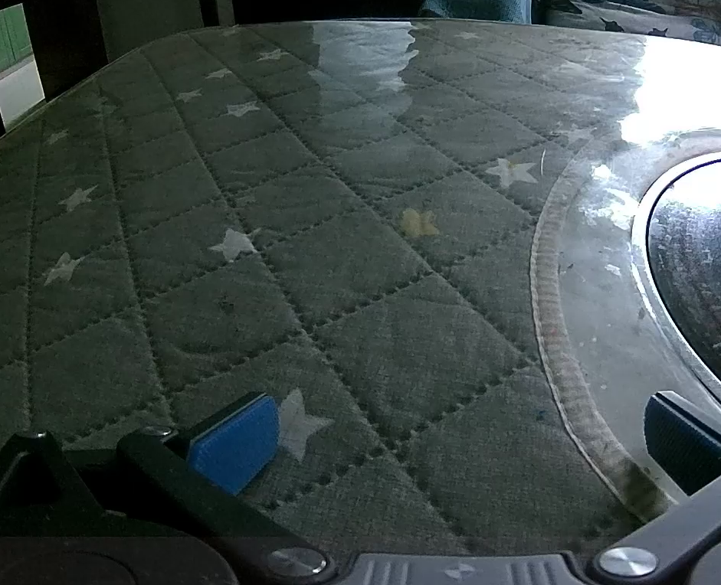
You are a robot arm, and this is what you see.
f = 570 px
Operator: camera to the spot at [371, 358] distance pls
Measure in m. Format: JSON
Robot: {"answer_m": 0.190}
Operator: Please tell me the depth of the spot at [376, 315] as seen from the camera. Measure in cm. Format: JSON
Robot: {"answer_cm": 20.6}
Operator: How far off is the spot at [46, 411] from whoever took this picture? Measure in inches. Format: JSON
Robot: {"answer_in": 7.3}
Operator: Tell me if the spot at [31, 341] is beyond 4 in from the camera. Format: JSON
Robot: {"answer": true}
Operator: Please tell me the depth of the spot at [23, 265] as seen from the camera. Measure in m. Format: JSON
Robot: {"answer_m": 0.262}
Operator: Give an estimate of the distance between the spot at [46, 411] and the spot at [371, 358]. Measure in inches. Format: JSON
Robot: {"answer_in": 4.8}
